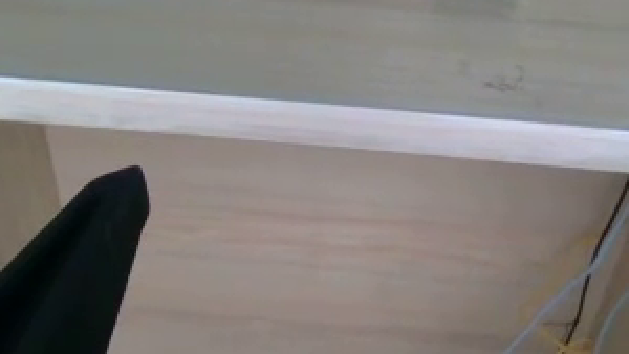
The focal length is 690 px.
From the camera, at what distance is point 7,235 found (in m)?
0.72

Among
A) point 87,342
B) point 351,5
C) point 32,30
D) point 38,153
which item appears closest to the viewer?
point 87,342

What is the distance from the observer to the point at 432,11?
0.34 m

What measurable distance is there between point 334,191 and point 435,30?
0.51 meters

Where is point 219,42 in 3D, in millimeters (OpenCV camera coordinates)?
(-41, -57, 294)

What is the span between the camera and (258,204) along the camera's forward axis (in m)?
0.83

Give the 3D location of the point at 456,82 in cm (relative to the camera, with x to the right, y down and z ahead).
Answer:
(5.7, -3.8, 27.4)

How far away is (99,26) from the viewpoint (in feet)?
0.99

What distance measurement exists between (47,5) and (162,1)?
0.05m

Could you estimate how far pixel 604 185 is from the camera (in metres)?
0.78

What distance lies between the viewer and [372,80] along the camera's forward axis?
27.2 cm

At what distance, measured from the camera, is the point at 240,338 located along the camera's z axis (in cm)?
97.7

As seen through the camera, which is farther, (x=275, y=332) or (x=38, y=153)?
(x=275, y=332)

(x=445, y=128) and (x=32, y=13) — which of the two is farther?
(x=32, y=13)

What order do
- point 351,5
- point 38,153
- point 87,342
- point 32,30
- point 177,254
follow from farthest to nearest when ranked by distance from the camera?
1. point 177,254
2. point 38,153
3. point 351,5
4. point 32,30
5. point 87,342

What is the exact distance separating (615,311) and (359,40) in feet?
2.20

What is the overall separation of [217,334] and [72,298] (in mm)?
912

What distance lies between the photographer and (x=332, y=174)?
0.80 m

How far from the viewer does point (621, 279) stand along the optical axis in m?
0.80

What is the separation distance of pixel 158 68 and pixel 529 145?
0.15 m

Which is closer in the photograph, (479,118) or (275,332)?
(479,118)

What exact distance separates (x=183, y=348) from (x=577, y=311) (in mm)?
564

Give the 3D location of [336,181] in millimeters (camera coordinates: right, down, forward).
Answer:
(25, 6, 807)
